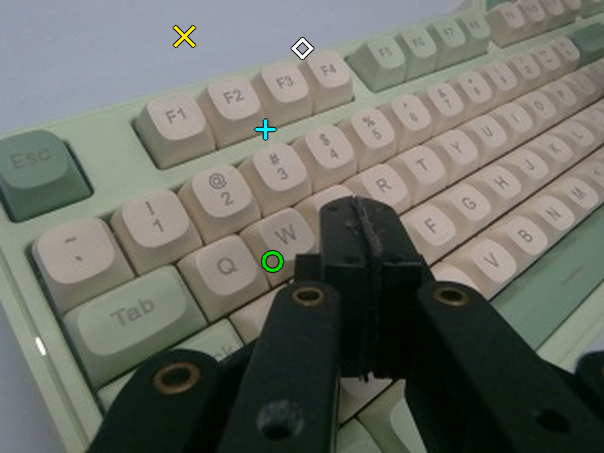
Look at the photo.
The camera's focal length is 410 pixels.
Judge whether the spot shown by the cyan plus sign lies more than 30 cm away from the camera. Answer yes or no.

No

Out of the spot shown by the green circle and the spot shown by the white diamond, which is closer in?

The spot shown by the green circle

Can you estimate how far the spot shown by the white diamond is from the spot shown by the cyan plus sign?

Roughly 9.8 cm

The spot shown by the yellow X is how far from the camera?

Roughly 19.4 cm

